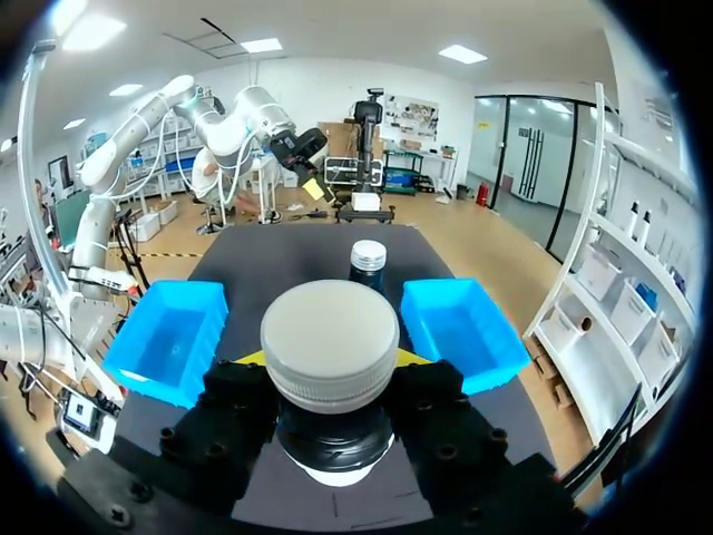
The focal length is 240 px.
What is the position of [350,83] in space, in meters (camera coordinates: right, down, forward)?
(0.132, -3.131, 3.300)

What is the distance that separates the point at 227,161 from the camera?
0.505 metres

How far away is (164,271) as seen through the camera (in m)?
1.680

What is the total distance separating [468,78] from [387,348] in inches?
209.30

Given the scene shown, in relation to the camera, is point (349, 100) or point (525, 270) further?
point (349, 100)

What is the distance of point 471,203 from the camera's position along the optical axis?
376.0 cm

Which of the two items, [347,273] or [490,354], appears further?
[347,273]

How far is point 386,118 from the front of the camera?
3708mm

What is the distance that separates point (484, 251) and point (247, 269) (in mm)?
2535

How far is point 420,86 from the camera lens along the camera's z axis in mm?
3352

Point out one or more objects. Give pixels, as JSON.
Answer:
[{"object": "held bottle", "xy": [331, 340]}]

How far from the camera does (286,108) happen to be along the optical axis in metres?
3.439

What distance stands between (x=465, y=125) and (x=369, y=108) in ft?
9.750

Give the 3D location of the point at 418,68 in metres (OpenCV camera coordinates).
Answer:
(1.407, -3.580, 3.138)

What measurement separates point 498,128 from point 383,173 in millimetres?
2427

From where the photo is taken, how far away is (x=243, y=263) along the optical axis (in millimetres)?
571

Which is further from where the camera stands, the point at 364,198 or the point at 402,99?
the point at 402,99

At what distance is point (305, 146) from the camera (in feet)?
1.489
